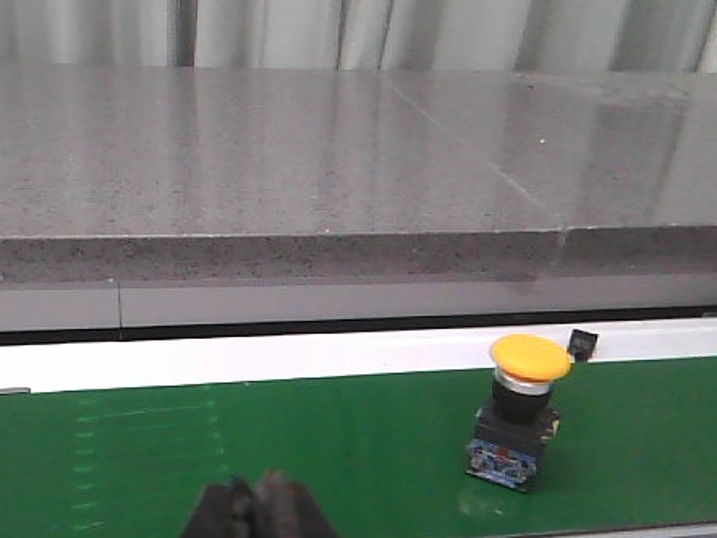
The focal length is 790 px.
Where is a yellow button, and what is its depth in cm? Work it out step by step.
Pixel: (530, 357)
Endpoints: (492, 358), (568, 358)
Span in the image = 568 - 492 = 76 px
Real span ~ 3.8 cm
Depth = focal length * real span / span in the image = 790 * 3.8 / 76 = 39.5 cm
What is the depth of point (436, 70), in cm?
123.4
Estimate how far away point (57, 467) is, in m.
0.421
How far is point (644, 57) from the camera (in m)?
1.314
